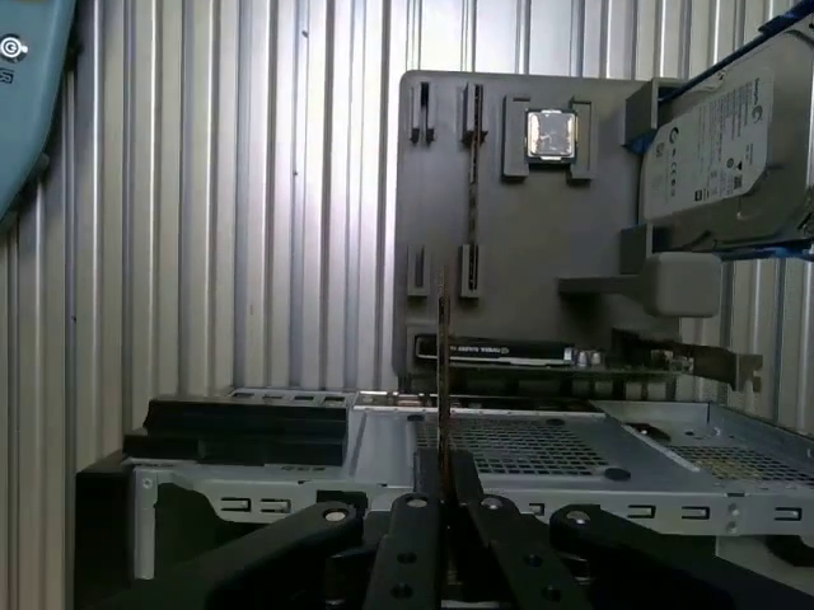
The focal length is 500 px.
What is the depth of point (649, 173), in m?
0.334
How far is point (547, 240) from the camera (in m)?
0.352
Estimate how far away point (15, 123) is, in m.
0.316
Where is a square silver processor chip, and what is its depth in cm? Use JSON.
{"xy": [550, 127], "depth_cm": 33.8}
